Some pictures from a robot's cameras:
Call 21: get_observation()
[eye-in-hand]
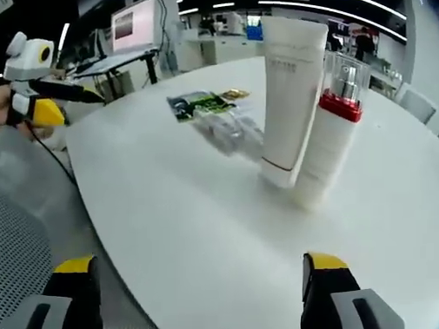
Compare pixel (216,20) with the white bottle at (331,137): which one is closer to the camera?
the white bottle at (331,137)
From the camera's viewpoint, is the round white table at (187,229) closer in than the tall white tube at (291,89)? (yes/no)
no
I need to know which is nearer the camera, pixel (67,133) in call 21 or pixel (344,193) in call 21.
pixel (344,193) in call 21
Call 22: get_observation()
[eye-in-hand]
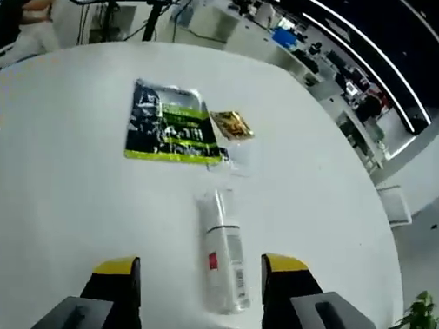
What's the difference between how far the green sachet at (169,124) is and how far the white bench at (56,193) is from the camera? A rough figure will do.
roughly 114 mm
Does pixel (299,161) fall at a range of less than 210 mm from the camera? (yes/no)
no
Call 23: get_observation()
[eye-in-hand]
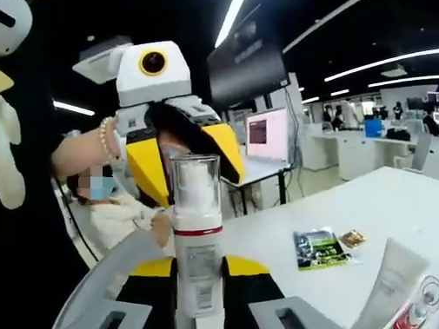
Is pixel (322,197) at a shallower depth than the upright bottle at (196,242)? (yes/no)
no
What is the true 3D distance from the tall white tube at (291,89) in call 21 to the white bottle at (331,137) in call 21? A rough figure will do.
roughly 54 mm
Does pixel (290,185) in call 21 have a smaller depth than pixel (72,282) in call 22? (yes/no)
no
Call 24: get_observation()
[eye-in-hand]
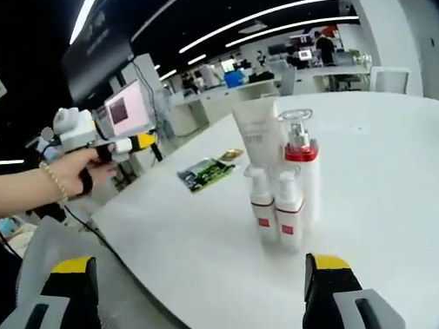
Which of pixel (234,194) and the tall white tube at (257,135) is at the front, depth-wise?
the tall white tube at (257,135)
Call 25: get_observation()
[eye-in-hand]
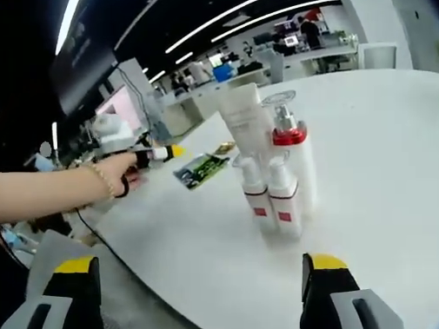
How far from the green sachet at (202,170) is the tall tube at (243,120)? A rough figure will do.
roughly 299 mm
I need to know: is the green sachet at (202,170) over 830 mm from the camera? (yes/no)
no
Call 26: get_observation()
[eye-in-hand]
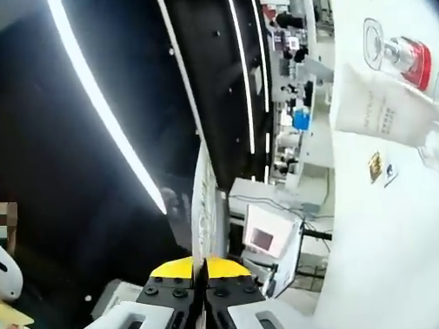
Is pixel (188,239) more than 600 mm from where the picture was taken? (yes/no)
yes
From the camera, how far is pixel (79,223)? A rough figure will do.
roughly 1565 mm
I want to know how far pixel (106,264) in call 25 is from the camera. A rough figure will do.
roughly 277 mm
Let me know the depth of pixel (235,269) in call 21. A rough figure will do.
roughly 151 mm
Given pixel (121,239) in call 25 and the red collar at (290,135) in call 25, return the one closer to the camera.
the red collar at (290,135) in call 25
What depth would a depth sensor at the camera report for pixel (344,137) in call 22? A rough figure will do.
roughly 763 mm
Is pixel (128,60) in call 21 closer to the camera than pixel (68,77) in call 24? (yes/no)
yes
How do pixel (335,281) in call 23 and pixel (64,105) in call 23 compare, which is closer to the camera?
pixel (335,281) in call 23
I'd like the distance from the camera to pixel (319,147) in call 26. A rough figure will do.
roughly 2514 mm
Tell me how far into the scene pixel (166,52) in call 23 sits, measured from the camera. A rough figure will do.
roughly 151 mm
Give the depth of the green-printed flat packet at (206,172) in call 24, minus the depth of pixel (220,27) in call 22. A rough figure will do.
-2298 mm
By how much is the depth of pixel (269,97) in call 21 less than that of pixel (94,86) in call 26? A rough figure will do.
1111 mm
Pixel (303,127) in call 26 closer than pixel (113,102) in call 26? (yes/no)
no
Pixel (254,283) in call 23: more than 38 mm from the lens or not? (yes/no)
yes
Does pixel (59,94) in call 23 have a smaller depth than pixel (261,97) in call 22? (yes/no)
no
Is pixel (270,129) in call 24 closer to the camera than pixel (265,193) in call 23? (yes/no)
yes
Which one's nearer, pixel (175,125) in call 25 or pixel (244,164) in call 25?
pixel (244,164) in call 25
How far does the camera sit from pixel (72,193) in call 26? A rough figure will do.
roughly 1502 mm
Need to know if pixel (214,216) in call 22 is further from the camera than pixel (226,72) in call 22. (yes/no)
no
